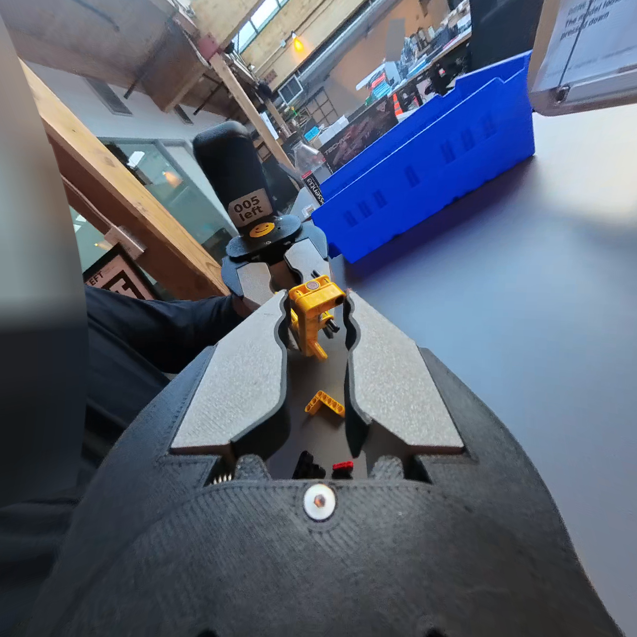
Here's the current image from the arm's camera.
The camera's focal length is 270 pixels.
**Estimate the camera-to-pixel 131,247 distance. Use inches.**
37.2 inches.

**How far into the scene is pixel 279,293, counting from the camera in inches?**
5.1 inches.

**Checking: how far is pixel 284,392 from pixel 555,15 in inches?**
15.2 inches.

